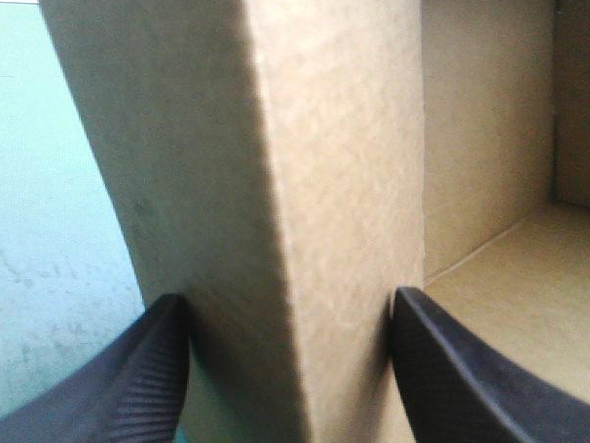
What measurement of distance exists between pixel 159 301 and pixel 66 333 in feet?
0.84

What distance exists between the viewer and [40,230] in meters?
0.35

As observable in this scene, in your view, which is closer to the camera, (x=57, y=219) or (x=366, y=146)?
(x=366, y=146)

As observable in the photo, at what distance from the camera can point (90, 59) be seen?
4.14 inches

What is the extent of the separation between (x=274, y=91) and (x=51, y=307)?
12.58 inches

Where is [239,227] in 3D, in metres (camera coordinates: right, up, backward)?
(-0.009, -0.001, -0.080)

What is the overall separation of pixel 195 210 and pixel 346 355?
0.04 m

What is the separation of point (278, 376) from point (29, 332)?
0.29m

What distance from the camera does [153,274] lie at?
13.1 centimetres

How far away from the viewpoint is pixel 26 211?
35.6 cm

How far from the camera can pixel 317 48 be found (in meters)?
0.08

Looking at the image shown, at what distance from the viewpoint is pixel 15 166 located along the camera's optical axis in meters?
0.37

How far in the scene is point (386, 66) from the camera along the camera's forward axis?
10.5 cm

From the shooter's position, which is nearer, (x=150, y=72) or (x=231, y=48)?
(x=231, y=48)

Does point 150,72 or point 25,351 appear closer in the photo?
point 150,72

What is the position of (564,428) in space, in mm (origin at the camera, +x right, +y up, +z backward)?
(35, -27, -64)

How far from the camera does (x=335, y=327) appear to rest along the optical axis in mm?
94

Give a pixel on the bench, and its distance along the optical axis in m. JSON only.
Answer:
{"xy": [47, 184], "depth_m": 0.374}

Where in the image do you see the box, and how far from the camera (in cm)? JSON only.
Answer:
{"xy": [300, 184], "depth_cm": 7.5}
